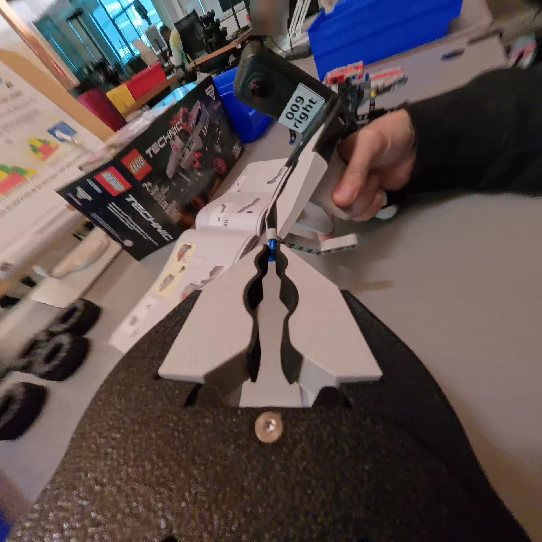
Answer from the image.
I'd like the distance from the camera to the spot at (110, 141).
A. 9.4 cm
B. 35.4 cm
C. 18.2 cm
D. 4.8 cm
=> B.
depth from camera for the spot at (345, 169)
A. 2.1 cm
B. 4.4 cm
C. 19.6 cm
D. 9.3 cm
=> C.
Tell me whether the spot at (320, 380) is closer to the camera than the spot at (219, 260).
A. Yes
B. No
=> A.
how far away is the spot at (475, 438) from the camera in this shot
A. 13.2 cm
B. 26.3 cm
C. 52.4 cm
D. 104.4 cm
=> A.
The spot at (3, 520) — depth?
A. 19.6 cm
B. 28.6 cm
C. 13.5 cm
=> A.
Are the camera and the spot at (323, 0) separated by more than 200 cm?
A. No
B. Yes
=> A.
If you measured straight from the spot at (3, 520) to the spot at (475, 438) with a ruler, what would you get?
A. 25.2 cm
B. 55.5 cm
C. 37.4 cm
D. 17.0 cm
=> C.
